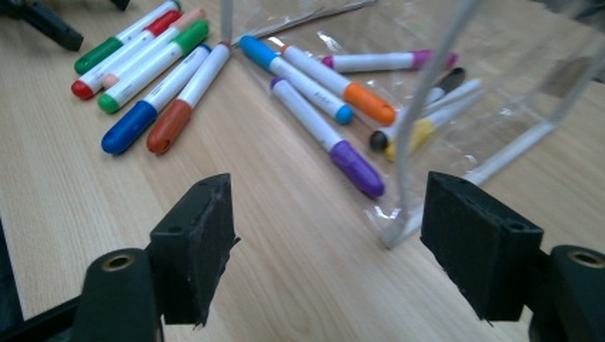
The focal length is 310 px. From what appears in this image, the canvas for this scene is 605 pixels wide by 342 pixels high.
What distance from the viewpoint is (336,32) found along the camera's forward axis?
13.17 inches

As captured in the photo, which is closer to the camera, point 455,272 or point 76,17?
point 455,272

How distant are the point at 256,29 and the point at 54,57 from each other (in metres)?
0.189

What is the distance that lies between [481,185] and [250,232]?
0.171 meters

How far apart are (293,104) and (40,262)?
193mm

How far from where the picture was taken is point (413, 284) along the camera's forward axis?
18.4 cm

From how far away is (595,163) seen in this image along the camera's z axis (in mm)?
249

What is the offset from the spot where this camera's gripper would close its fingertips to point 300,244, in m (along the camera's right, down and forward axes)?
(-0.010, 0.039, 0.082)

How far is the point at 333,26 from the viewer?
342mm

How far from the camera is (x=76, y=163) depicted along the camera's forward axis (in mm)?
218

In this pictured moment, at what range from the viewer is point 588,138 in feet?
0.867

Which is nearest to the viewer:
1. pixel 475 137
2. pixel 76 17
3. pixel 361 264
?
pixel 361 264

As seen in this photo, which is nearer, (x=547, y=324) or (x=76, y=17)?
(x=547, y=324)

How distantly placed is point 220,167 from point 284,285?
0.095 m

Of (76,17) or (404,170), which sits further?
(76,17)

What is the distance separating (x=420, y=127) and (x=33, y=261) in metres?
0.268

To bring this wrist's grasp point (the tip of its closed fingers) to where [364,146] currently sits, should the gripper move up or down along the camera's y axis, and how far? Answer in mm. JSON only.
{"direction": "up", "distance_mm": 26}

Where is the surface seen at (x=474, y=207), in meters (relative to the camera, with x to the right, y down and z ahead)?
(0.043, 0.009, 0.077)

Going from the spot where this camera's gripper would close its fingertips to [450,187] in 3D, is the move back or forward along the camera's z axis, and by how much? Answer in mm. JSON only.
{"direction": "back", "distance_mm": 25}

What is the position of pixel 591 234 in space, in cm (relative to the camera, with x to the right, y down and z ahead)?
(19.8, 4.3, 21.1)

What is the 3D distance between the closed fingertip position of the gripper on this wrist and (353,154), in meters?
0.109

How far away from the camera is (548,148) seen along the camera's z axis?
0.836ft

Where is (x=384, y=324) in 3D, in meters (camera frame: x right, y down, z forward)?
(0.046, 0.085, 0.171)

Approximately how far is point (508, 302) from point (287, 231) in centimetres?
14.0

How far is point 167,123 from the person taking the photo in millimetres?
225

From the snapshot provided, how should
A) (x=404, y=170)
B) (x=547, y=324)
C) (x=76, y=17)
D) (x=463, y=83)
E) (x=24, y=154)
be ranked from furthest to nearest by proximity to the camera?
(x=76, y=17), (x=463, y=83), (x=24, y=154), (x=404, y=170), (x=547, y=324)

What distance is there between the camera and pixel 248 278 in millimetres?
180
